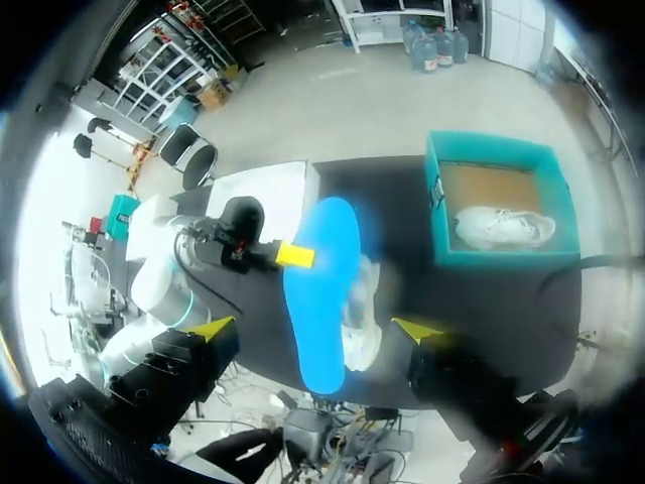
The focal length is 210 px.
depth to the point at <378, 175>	57 centimetres
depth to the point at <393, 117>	142 centimetres
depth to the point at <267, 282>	63 centimetres
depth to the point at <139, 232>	83 centimetres
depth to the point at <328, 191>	62 centimetres
